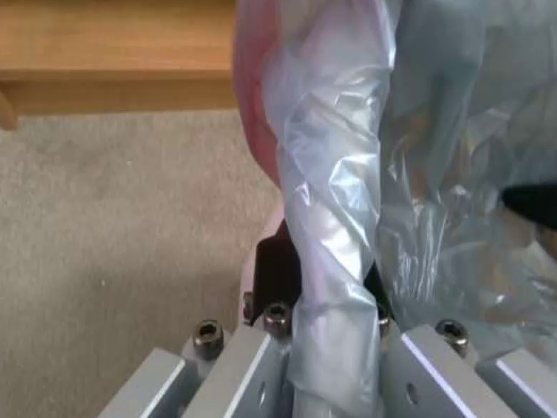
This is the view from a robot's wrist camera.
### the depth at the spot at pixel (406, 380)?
About 3.3 in.

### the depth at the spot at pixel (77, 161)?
About 16.1 in.

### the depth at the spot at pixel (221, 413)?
About 2.7 in.

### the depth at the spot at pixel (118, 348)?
About 13.4 in.

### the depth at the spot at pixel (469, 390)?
About 2.8 in.

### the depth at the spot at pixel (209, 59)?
About 16.9 in.

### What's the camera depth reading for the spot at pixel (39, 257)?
I'd say 14.2 in.

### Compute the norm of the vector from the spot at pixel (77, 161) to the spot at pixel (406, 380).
17.0 in or so.

